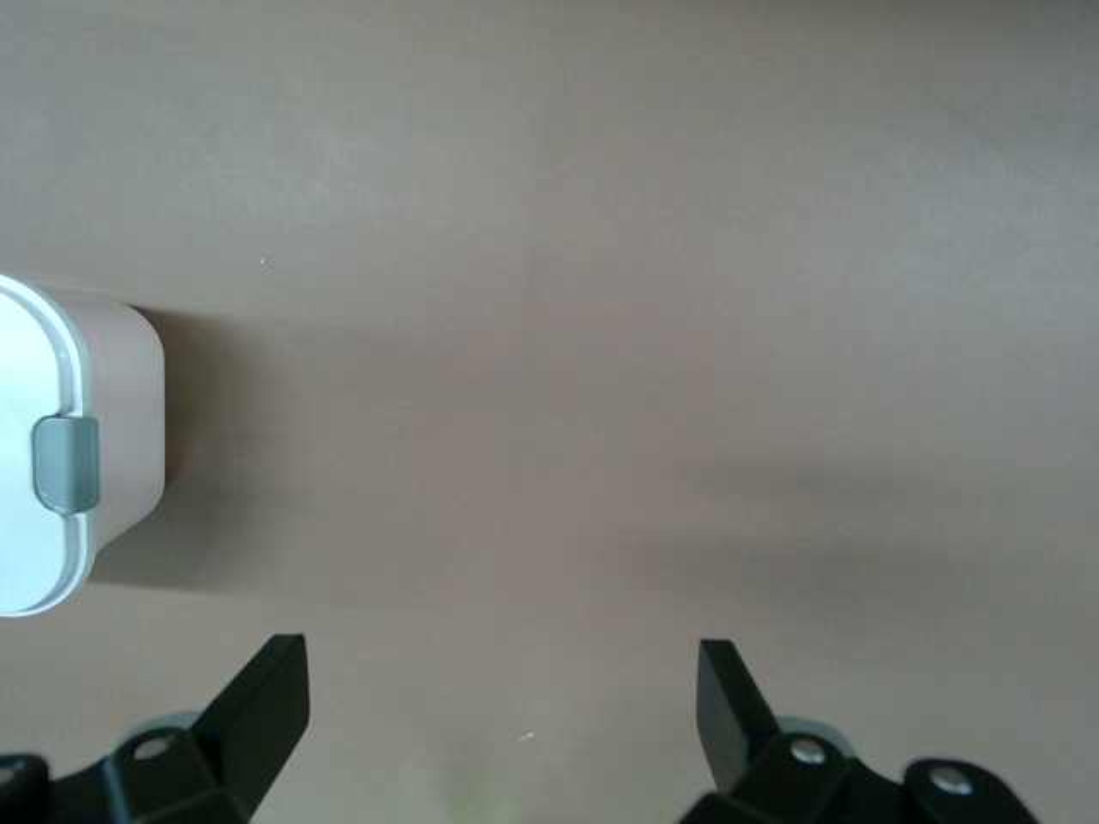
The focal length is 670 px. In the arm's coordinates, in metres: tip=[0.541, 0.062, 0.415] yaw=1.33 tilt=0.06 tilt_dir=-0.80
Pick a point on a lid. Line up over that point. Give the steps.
Lid: pixel (47, 424)
Going straight down, the gripper lands at: (551, 405)
Offset right in the picture: about -0.317 m
Offset up in the picture: about 0.014 m (measured parallel to the ground, though from here the point appears below the landing spot)
Picture right, in the arm's axes = (cos(yaw), sin(yaw)) = (cos(1.33), sin(1.33)) = (0.238, 0.971)
Picture up, in the arm's axes = (-sin(yaw), cos(yaw)) = (-0.971, 0.238)
Move = offset right * picture right + offset up * picture up = -0.317 * (0.238, 0.971) + 0.014 * (-0.971, 0.238) = (-0.089, -0.304) m
New position = tip + move = (0.541, 0.062) + (-0.089, -0.304) = (0.452, -0.242) m
Distance to move = sqrt((-0.089)^2 + (-0.304)^2) = 0.317 m
Lined up already (within 0.02 m)? 0.317 >= 0.02, so no
